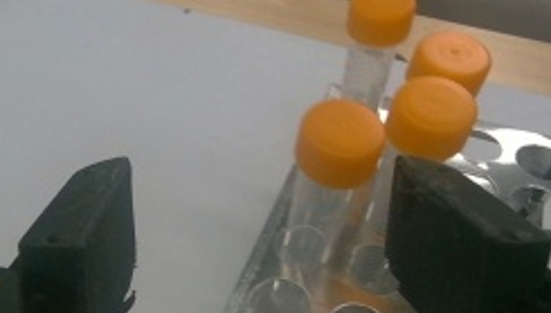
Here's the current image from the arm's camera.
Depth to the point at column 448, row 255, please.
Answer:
8.3 centimeters
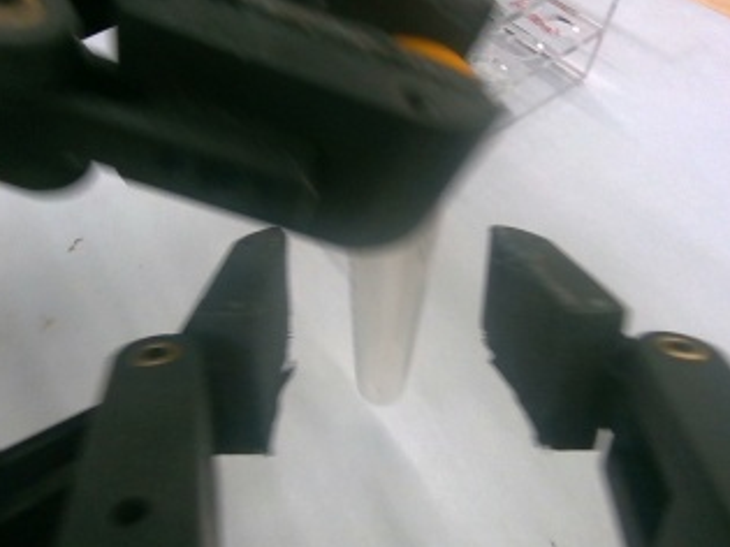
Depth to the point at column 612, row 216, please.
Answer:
22.8 centimeters
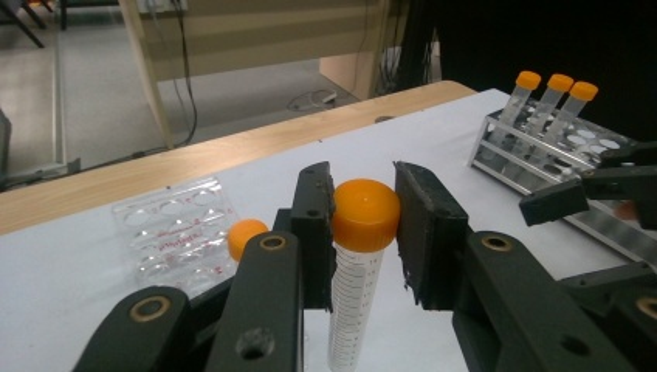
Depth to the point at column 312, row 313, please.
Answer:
26.6 centimeters
